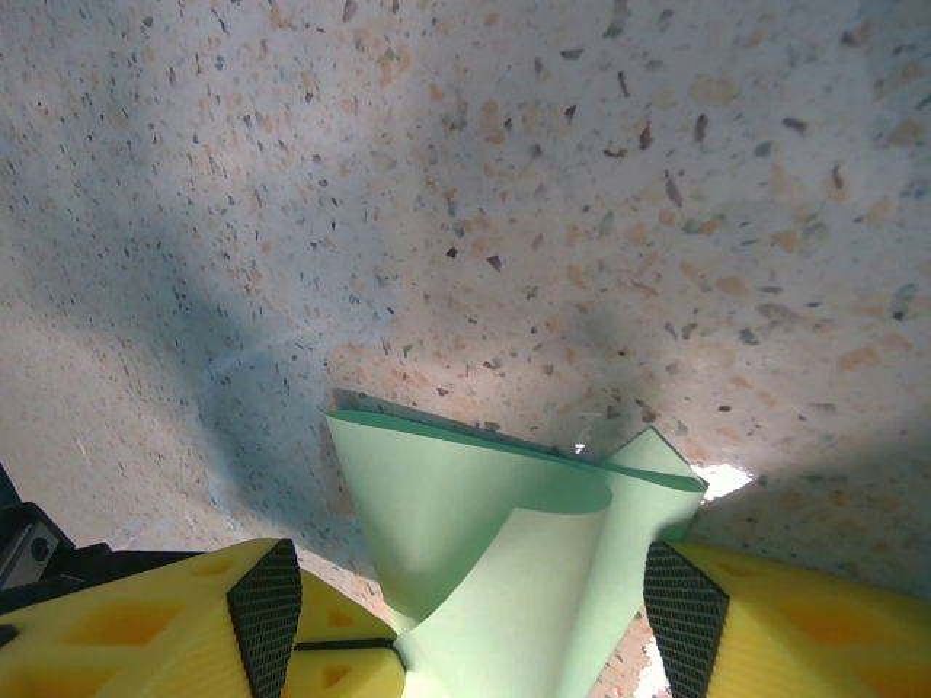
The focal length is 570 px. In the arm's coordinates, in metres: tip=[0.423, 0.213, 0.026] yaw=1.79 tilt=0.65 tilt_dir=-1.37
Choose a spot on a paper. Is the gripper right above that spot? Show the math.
Paper: at (509, 548)
Where the gripper would land: (523, 517)
Offset right in the picture ≈ -0.003 m
Offset up in the picture ≈ -0.008 m
Picture right, in the arm's axes = (cos(yaw), sin(yaw)) = (cos(1.79), sin(1.79)) = (-0.217, 0.976)
Picture up, in the arm's axes = (-sin(yaw), cos(yaw)) = (-0.976, -0.217)
Move = offset right * picture right + offset up * picture up = -0.003 * (-0.217, 0.976) + (-0.008) * (-0.976, -0.217) = (0.008, -0.001) m
Goal = tip + move = (0.423, 0.213) + (0.008, -0.001) = (0.431, 0.212) m
Length of the move = sqrt(0.008^2 + (-0.001)^2) = 0.008 m
Lined up (within 0.02 m)? 0.008 < 0.02, so yes
